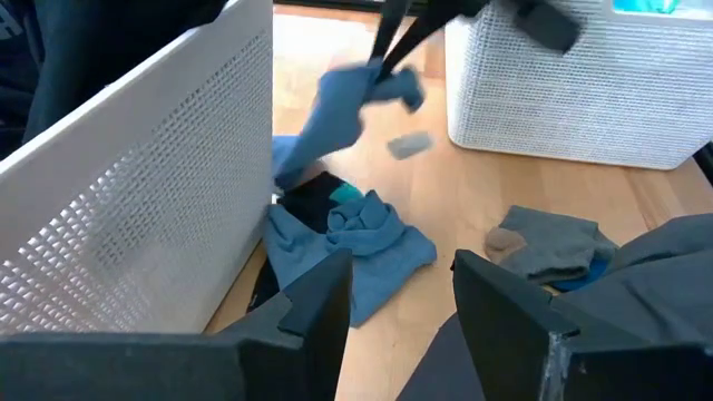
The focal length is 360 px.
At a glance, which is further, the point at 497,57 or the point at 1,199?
the point at 497,57

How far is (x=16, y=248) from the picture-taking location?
0.334 feet

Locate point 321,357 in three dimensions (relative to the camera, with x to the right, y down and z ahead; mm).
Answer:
(-7, 30, 71)

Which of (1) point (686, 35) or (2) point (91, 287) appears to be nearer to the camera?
(2) point (91, 287)

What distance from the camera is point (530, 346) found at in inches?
2.44

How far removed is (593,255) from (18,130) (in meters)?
0.413

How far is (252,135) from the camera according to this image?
235 mm

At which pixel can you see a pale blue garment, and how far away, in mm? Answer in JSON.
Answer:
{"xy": [343, 103], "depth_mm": 265}

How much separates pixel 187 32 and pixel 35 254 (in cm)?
9.2

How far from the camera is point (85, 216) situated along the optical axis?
123mm

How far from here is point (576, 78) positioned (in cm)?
33.0

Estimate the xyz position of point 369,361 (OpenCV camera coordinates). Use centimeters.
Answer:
(0.7, 11.8, 27.0)

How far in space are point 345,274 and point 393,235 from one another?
0.745 ft

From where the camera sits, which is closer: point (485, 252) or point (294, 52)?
point (485, 252)

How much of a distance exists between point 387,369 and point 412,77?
0.713 feet

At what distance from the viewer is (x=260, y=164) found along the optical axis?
10.54 inches

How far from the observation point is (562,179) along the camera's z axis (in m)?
0.398

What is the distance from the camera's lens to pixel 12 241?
3.93 inches
